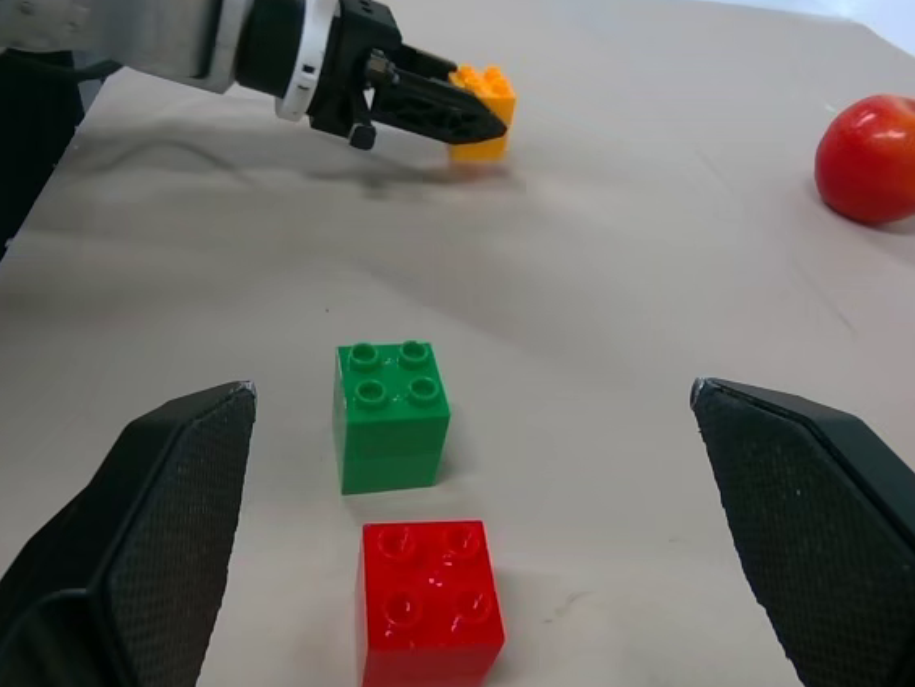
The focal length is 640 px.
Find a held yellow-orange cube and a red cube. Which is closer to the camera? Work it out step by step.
Held yellow-orange cube: at (501, 101), depth ≈ 33.9 cm
Red cube: at (426, 611), depth ≈ 15.0 cm
Compare the depths: 15.0 < 33.9
Closer: red cube
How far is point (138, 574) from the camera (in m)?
0.063
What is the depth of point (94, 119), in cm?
34.6
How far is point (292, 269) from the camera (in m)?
0.277
